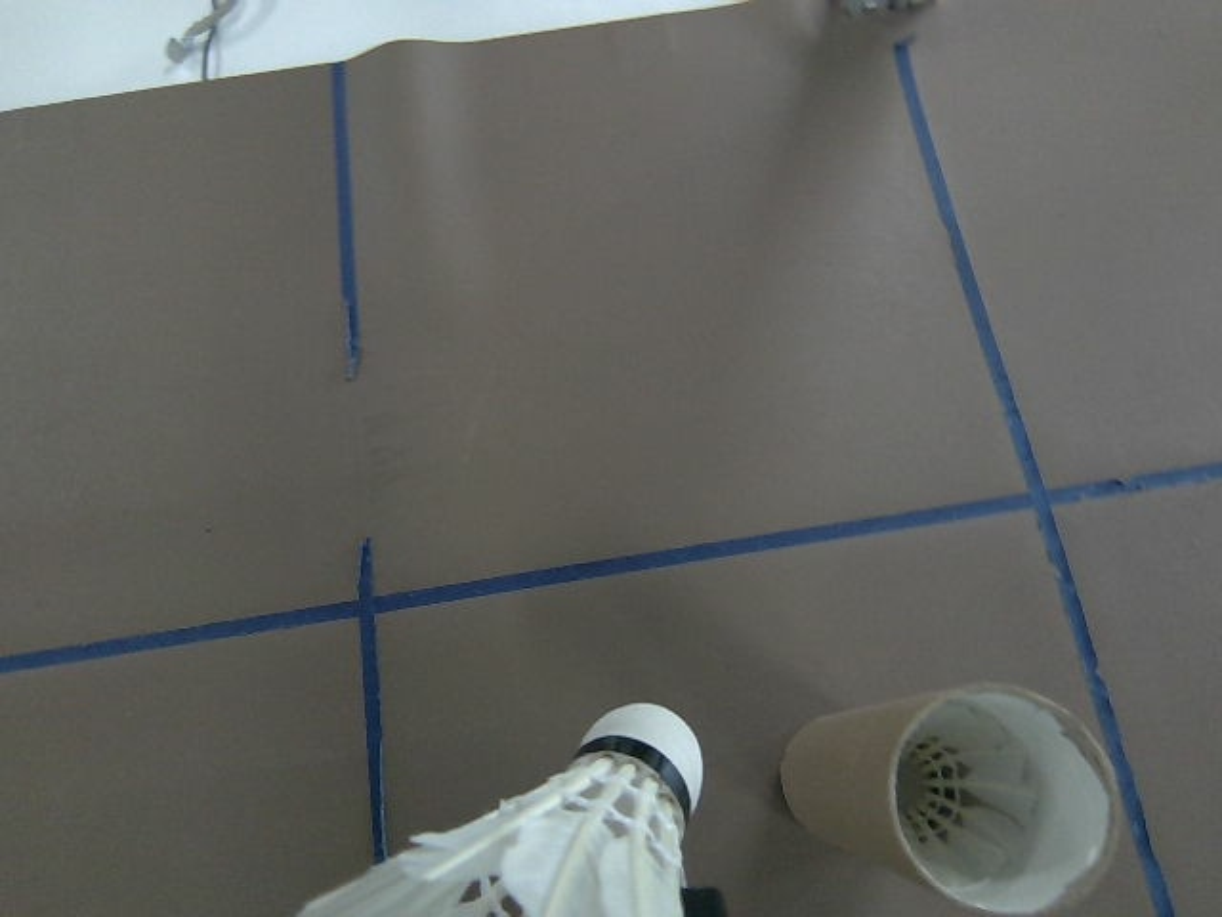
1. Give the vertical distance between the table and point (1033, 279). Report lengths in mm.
0 mm
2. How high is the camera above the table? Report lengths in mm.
512 mm
